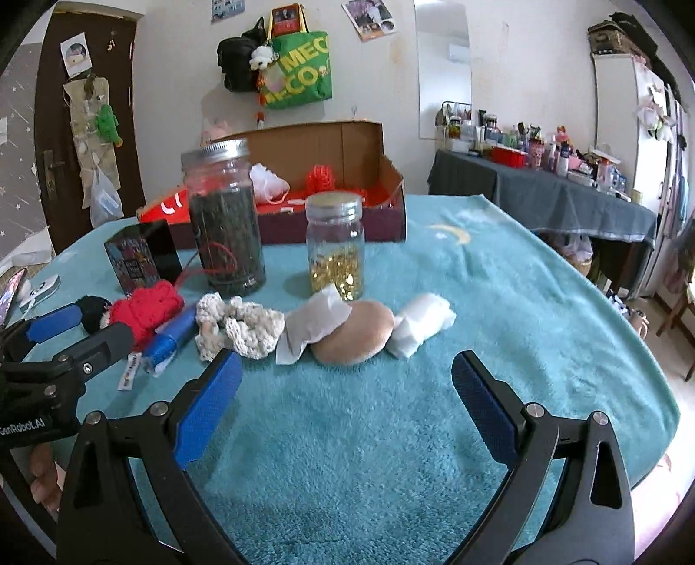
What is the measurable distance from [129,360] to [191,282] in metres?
0.112

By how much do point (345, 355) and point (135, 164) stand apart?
6.323ft

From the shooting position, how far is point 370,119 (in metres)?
1.187

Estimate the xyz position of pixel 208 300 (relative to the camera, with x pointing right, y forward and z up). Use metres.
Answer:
(-0.096, 0.171, -0.017)

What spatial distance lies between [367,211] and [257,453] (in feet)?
0.784

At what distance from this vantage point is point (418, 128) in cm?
119.4

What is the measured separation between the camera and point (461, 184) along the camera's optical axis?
942 millimetres

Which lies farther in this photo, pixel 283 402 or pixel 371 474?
pixel 283 402

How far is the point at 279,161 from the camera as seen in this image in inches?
19.30

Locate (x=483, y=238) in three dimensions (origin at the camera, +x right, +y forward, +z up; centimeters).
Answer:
(17.7, 30.9, 5.0)

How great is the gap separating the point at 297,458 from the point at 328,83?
4.270 feet

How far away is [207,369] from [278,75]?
1272 mm

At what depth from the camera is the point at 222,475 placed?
0.090m

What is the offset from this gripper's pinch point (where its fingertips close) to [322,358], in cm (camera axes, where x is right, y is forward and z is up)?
(-1.4, 2.0, -1.0)

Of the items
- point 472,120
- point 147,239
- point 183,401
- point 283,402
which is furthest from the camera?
point 472,120

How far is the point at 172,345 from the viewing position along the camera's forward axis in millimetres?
144

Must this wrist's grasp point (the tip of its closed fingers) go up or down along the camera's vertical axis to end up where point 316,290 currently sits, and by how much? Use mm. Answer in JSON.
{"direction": "up", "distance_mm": 26}

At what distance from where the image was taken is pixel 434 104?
3.667 ft

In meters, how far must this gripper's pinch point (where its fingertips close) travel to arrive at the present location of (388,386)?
0.033

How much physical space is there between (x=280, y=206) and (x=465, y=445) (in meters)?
0.420

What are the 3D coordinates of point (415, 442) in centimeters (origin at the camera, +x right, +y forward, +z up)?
(3.3, 10.7, -7.8)

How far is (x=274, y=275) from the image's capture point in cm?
24.7

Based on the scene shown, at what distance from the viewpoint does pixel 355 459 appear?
101 mm

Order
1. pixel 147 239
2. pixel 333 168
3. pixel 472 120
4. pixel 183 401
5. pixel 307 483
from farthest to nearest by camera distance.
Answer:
pixel 472 120
pixel 333 168
pixel 147 239
pixel 307 483
pixel 183 401

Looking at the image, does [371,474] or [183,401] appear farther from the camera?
[371,474]

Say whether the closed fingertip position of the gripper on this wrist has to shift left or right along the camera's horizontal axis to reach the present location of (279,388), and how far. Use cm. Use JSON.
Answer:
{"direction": "left", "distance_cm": 3.8}

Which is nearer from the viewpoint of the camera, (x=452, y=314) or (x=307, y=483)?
(x=307, y=483)
